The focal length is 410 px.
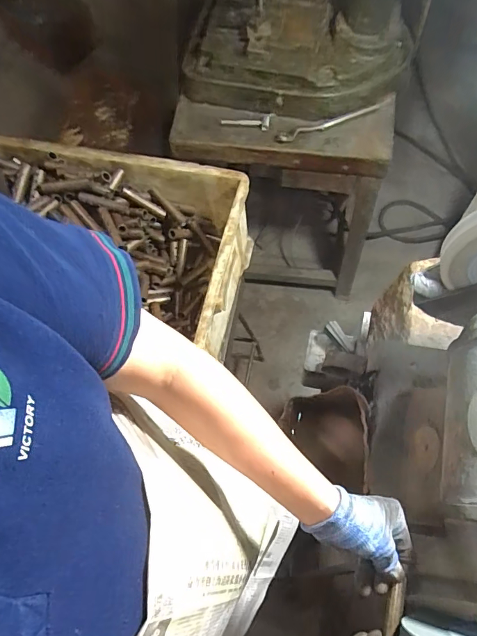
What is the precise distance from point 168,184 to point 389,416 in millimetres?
543

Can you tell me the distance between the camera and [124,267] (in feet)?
0.98

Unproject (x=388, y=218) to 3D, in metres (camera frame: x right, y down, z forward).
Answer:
(0.609, -0.370, 1.718)

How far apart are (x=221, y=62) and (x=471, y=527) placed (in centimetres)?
112.3

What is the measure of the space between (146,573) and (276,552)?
0.35 metres

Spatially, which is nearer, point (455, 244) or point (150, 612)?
point (150, 612)

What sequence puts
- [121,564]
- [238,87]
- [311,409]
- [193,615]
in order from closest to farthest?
1. [121,564]
2. [193,615]
3. [311,409]
4. [238,87]

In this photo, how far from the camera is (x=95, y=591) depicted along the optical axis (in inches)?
8.81

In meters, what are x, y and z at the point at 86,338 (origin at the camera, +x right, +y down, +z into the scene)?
(-0.092, 0.017, 0.263)

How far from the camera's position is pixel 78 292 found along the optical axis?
0.26 m

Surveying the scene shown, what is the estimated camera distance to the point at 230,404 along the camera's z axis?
14.09 inches

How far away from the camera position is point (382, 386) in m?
0.61

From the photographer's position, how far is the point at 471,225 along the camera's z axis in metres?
0.44

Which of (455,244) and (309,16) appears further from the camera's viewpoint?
(309,16)

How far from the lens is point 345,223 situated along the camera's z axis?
60.22 inches

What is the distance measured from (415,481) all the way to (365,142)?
79.0cm

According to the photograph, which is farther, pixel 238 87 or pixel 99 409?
pixel 238 87

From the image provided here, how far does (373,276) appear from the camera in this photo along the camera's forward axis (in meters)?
1.73

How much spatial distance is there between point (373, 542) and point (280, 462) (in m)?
0.12

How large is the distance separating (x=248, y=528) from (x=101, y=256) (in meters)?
0.34

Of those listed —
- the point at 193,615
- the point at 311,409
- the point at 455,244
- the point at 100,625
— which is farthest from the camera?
the point at 311,409

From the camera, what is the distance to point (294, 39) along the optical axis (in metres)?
1.08

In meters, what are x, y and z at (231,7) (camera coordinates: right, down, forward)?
(-0.008, -0.711, 1.149)
